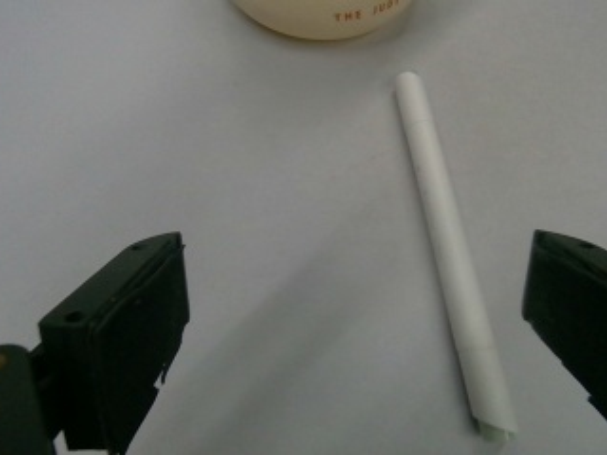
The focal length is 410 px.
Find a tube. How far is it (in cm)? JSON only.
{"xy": [448, 247], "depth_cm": 15.2}
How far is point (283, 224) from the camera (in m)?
0.16
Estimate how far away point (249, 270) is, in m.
0.16
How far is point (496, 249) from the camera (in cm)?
16.3
